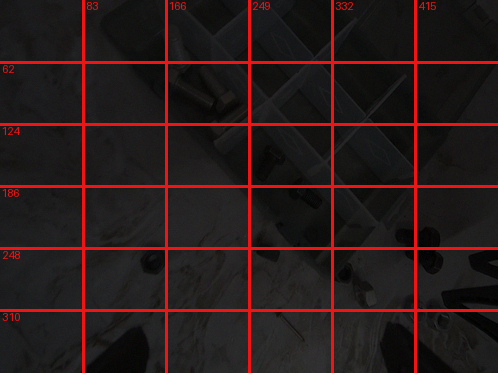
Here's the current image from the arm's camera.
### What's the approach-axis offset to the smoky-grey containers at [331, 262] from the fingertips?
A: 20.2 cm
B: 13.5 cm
B

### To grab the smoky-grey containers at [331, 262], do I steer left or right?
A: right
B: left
A

